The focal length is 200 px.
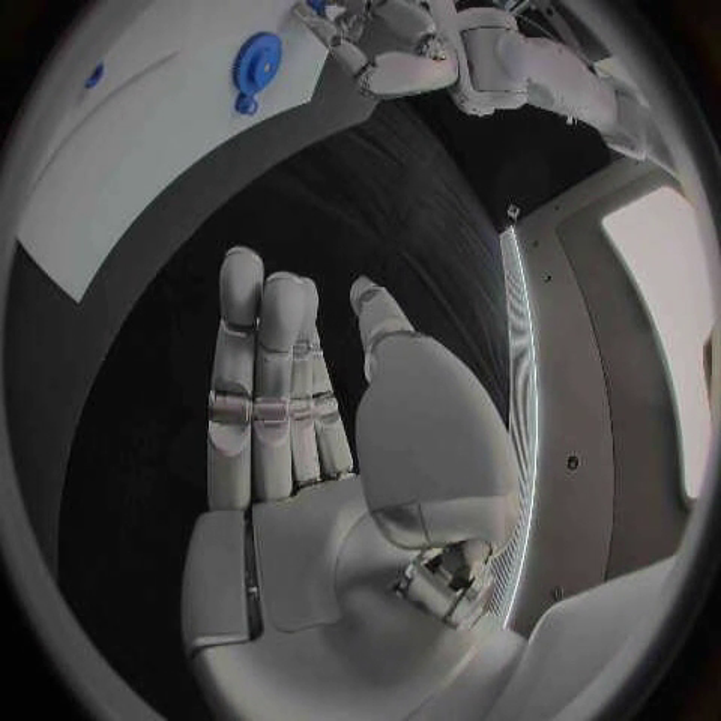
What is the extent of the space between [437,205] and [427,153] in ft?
2.00

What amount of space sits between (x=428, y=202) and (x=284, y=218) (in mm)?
1120

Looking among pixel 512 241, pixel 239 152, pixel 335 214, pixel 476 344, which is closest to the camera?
pixel 239 152

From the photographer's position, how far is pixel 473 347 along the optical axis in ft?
4.06

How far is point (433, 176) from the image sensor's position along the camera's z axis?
4.589ft

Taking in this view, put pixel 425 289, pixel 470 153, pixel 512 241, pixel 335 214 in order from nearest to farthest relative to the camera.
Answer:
pixel 335 214, pixel 425 289, pixel 470 153, pixel 512 241

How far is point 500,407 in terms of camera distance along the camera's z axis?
1.40 meters

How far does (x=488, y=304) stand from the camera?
157.8cm

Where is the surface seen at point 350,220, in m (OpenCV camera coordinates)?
(-0.017, -0.486, 0.797)

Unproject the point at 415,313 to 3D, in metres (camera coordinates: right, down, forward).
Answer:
(0.290, -0.176, 0.925)

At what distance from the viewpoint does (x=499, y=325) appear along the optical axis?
5.499 feet

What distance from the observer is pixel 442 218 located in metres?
1.31

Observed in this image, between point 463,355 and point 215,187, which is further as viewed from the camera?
point 463,355

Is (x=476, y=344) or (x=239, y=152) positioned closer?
(x=239, y=152)

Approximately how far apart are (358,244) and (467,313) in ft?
3.02

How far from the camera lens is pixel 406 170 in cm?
115.0

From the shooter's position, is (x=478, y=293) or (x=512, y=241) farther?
(x=512, y=241)

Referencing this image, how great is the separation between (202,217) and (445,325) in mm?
1126

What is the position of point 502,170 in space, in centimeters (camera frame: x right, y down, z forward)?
(195.8, -200.1, 176.8)

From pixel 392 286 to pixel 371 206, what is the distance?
0.36 metres

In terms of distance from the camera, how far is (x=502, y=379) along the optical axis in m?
1.51

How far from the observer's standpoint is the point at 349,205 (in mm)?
808

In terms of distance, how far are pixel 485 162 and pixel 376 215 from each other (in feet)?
7.87
